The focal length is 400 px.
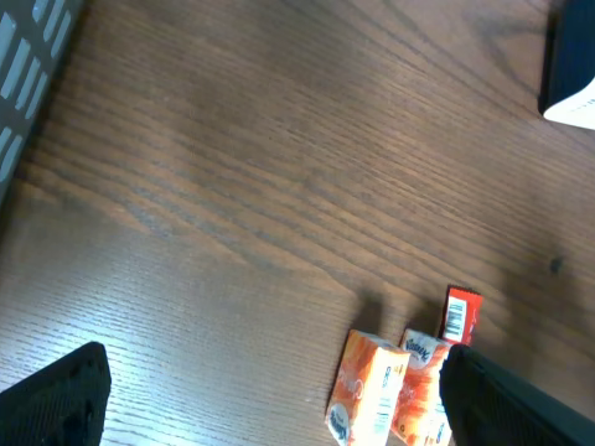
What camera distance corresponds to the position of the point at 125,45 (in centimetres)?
26.5

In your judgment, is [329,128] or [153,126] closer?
[153,126]

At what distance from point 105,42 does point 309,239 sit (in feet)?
0.642

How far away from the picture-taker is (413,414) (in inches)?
11.25

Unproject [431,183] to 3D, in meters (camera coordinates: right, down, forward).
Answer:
(0.108, -0.032, 0.334)

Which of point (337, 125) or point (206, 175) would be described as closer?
point (206, 175)

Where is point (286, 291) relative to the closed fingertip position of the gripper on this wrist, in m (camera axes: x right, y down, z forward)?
(-0.001, 0.017, 0.203)

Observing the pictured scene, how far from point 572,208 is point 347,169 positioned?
8.66 inches

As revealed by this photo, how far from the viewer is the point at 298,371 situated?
30.0 centimetres

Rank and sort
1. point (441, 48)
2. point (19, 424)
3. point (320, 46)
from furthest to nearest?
point (441, 48), point (320, 46), point (19, 424)

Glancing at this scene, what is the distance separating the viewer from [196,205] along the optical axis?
0.913 feet

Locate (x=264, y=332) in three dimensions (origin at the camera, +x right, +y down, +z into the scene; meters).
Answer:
(-0.024, 0.080, 0.293)

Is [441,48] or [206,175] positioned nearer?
[206,175]

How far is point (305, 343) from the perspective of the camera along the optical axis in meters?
0.302

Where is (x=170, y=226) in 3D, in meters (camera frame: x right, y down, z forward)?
(-0.088, 0.002, 0.273)

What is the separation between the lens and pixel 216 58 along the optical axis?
11.13 inches

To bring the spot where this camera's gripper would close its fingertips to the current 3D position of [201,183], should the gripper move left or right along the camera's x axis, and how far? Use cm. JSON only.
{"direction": "left", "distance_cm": 6.1}

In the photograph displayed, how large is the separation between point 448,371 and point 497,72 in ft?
1.096

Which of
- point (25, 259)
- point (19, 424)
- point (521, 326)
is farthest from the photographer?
point (521, 326)

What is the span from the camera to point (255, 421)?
0.291m

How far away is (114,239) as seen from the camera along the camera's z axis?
262mm

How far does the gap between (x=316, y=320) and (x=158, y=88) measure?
202 mm

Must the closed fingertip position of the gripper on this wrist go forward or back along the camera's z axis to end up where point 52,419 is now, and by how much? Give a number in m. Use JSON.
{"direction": "back", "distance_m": 0.025}

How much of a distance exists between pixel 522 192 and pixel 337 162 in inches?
6.80

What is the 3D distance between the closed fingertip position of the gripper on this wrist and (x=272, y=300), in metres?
0.201

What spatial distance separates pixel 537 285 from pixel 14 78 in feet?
1.328

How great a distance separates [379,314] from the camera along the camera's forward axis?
320 millimetres
